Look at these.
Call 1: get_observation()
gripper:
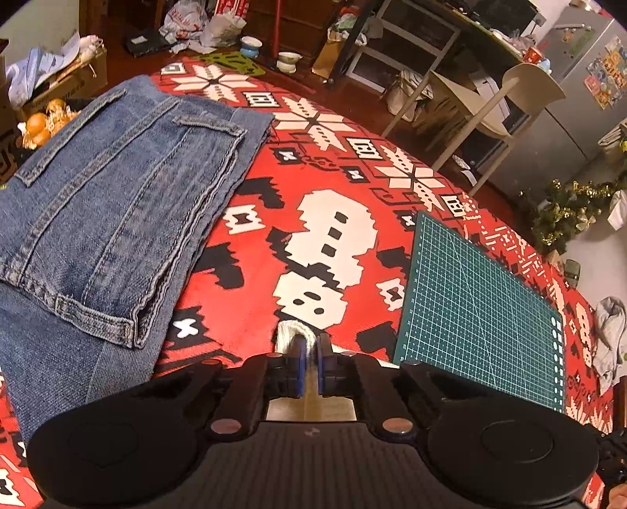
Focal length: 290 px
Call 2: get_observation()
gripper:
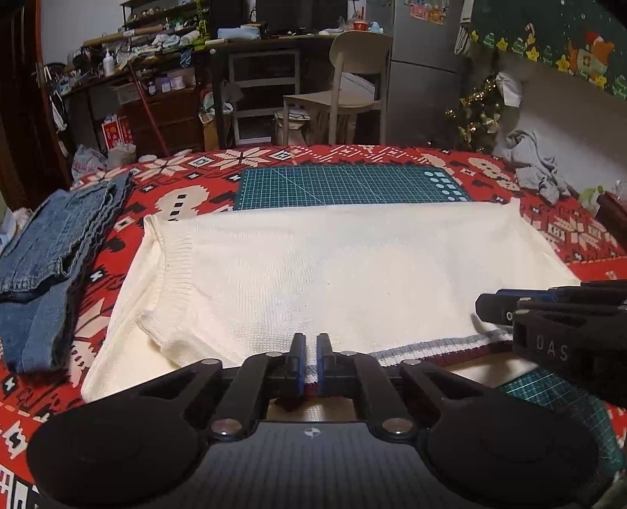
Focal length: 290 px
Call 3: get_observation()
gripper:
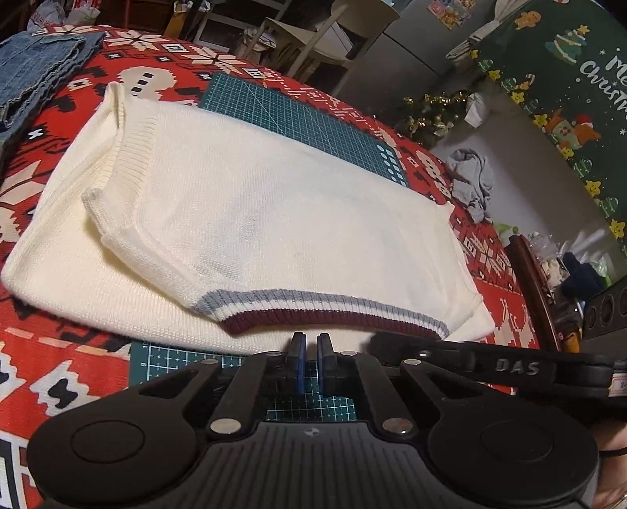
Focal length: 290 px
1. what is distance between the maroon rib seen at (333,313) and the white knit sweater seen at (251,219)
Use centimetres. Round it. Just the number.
8
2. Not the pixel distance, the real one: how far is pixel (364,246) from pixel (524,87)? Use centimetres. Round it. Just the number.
138
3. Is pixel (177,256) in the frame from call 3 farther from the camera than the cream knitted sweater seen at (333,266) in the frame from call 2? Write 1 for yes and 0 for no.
0
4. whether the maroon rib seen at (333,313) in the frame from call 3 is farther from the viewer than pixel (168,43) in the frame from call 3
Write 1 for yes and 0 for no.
0
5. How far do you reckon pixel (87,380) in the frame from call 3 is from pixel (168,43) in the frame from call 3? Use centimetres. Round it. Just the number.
43
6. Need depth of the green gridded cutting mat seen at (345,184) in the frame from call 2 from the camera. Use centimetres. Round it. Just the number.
35
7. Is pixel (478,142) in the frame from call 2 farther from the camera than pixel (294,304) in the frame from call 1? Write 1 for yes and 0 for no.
1
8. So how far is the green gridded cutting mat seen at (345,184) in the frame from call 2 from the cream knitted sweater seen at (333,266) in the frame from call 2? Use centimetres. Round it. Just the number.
17
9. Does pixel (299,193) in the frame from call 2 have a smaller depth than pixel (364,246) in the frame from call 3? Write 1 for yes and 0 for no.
0
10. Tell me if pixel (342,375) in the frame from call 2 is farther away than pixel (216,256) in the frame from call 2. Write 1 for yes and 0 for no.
0
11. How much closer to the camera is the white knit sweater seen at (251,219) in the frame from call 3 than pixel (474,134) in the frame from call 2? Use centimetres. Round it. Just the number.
110
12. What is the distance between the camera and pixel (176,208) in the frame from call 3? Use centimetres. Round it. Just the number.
16
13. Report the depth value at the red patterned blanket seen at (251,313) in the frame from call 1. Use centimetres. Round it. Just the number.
18
